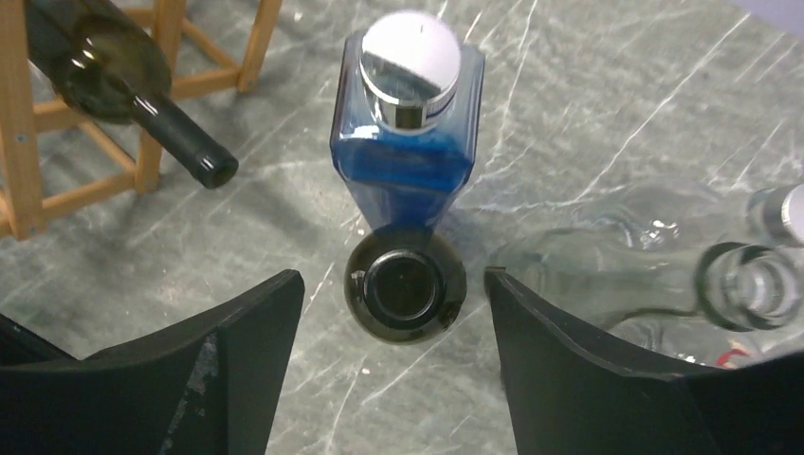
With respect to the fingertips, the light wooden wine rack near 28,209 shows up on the left side of the frame.
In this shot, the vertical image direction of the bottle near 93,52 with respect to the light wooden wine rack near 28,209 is up.
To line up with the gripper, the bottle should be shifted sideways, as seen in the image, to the right.
